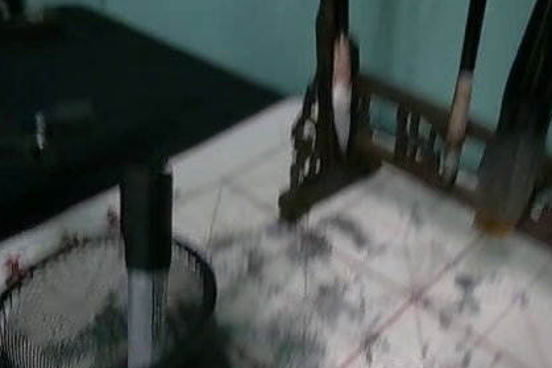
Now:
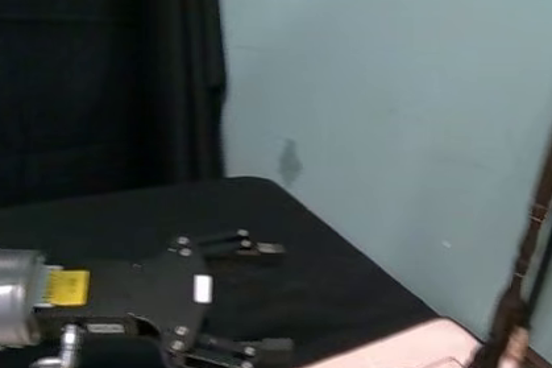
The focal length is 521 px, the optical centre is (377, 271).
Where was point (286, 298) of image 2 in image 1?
[120, 111]
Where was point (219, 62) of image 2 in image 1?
out of view
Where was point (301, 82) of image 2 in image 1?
out of view
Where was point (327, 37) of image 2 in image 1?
out of view
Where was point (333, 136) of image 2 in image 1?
out of view
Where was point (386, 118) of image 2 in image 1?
out of view
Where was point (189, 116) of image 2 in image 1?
out of view
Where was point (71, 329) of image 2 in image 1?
out of view
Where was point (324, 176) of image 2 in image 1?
out of view
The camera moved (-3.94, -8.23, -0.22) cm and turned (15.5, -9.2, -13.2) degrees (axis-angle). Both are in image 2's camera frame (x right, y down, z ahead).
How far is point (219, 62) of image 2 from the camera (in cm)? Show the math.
Same point in image 1: out of view, so can't triangulate
Estimated depth ≈ 85.3 cm
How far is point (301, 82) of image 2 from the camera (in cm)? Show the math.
Same point in image 1: out of view, so can't triangulate
Estimated depth ≈ 68.7 cm
